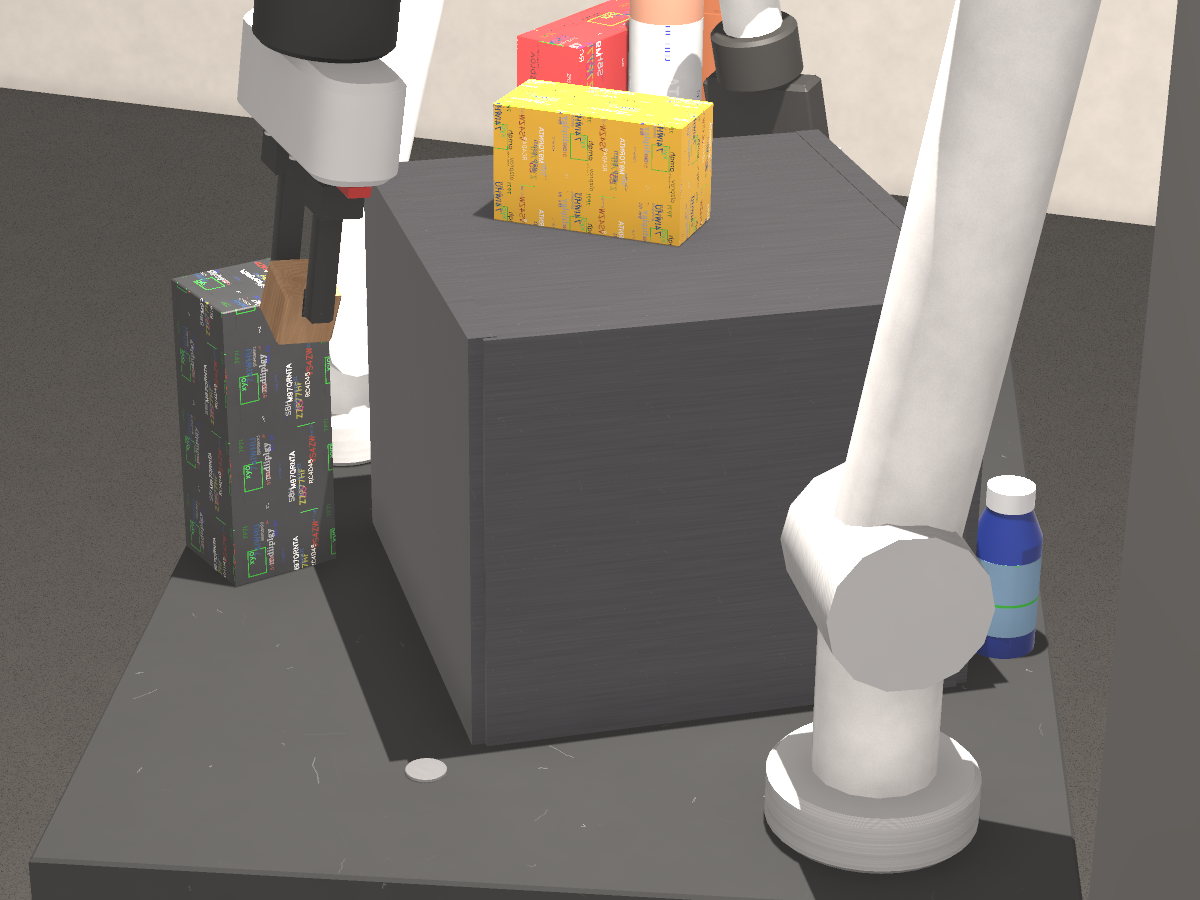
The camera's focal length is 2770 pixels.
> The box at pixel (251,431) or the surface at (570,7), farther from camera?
The surface at (570,7) is the farther one.
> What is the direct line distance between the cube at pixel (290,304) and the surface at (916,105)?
They're about 3.93 m apart.
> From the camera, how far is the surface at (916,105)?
Maybe 5.16 m.
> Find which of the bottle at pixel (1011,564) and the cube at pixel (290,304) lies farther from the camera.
The bottle is the more distant one.
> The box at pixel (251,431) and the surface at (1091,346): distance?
2.98 m or so.
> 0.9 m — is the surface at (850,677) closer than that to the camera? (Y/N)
N.
